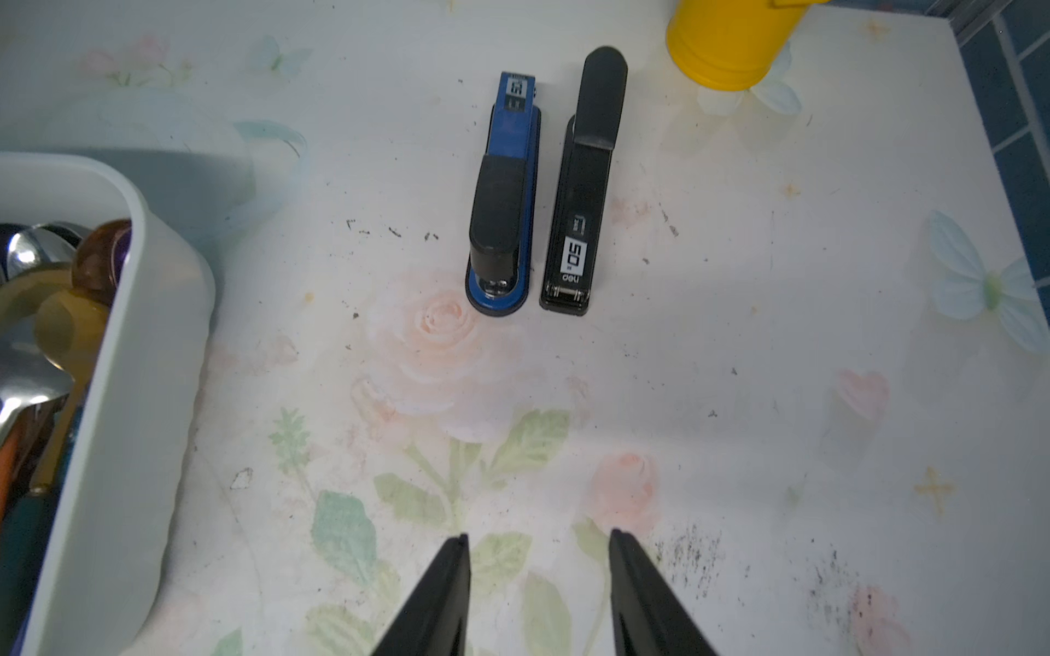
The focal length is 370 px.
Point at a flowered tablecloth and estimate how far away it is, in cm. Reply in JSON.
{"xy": [737, 370], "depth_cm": 24.6}
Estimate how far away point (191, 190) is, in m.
0.26
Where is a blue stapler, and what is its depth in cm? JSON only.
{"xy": [503, 197], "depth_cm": 20.5}
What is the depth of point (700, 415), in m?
0.24
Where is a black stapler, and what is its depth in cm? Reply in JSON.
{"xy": [585, 187], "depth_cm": 22.2}
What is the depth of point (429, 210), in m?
0.26
